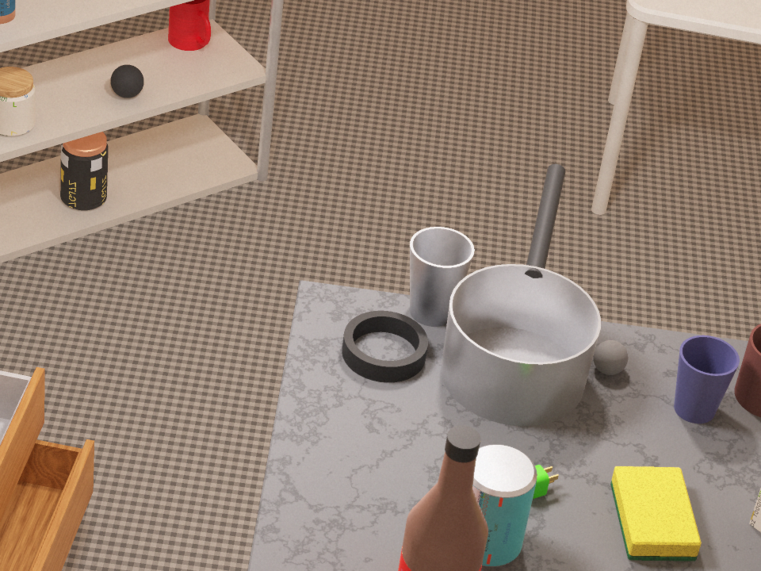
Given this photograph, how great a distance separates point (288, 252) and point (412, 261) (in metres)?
1.376

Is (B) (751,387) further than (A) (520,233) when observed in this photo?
No

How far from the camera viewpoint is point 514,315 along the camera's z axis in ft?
7.815

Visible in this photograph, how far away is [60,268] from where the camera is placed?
3597mm

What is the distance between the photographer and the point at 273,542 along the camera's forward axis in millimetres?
2099

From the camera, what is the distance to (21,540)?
2.919 m

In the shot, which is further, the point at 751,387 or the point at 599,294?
the point at 599,294

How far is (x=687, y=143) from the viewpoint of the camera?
13.462 ft

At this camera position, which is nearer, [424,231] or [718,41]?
[424,231]

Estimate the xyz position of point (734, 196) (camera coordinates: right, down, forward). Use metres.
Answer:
(0.687, -0.173, 3.981)

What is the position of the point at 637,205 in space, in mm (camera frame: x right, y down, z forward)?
(492, -152, 3923)

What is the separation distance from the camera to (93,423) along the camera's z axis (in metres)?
3.309

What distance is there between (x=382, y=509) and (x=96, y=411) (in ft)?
4.164

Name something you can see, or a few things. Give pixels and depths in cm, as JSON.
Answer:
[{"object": "pot", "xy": [521, 330], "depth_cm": 239.2}]

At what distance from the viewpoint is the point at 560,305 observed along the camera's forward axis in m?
2.351

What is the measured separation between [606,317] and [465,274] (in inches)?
52.94

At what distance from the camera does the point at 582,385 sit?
2.285 m

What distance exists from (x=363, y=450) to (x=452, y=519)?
38.3cm
